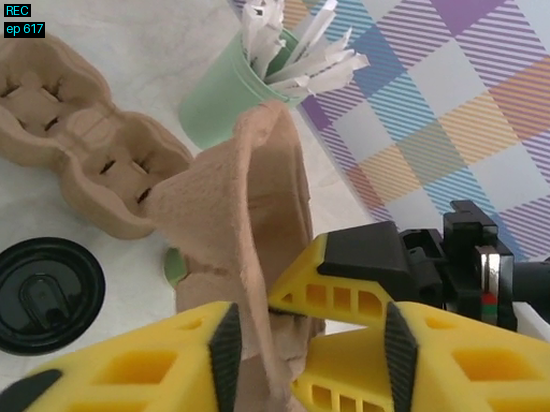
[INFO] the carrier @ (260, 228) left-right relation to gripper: Left.
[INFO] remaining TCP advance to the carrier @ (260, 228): 10 centimetres.
